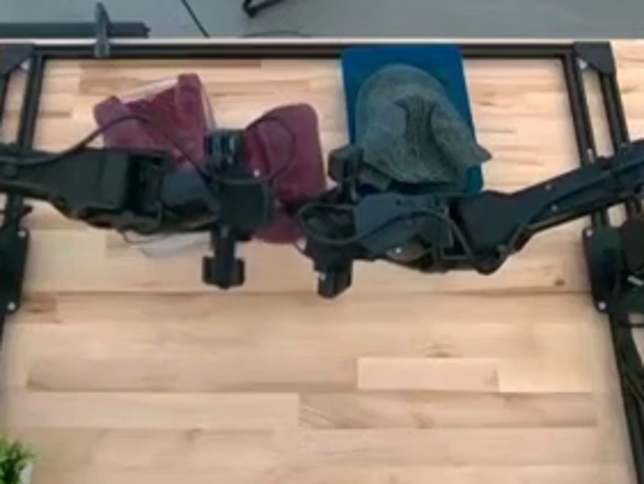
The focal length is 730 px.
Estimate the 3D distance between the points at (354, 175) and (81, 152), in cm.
30.3
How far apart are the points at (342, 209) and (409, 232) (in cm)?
12.2
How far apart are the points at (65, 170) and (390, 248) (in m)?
0.325
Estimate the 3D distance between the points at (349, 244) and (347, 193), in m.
0.068
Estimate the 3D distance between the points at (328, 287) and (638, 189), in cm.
35.9
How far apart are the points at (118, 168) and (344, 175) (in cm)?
25.4
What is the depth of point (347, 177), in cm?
82.5
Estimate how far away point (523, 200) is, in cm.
74.7
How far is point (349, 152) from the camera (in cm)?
82.4
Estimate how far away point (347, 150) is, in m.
0.830
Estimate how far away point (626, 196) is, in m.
0.686
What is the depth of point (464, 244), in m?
0.770
